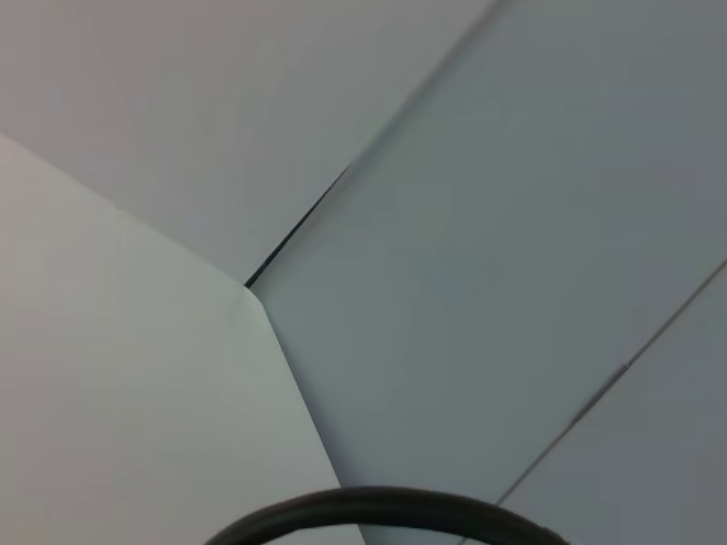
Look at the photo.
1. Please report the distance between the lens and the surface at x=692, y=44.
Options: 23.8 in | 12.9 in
23.8 in
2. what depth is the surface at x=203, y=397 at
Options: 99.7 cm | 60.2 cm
60.2 cm
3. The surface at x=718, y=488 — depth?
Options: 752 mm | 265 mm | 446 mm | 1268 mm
446 mm
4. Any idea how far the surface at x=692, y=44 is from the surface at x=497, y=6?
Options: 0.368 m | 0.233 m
0.233 m
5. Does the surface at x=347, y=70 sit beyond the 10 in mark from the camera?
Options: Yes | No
Yes
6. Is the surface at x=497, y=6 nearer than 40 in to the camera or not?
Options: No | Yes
Yes
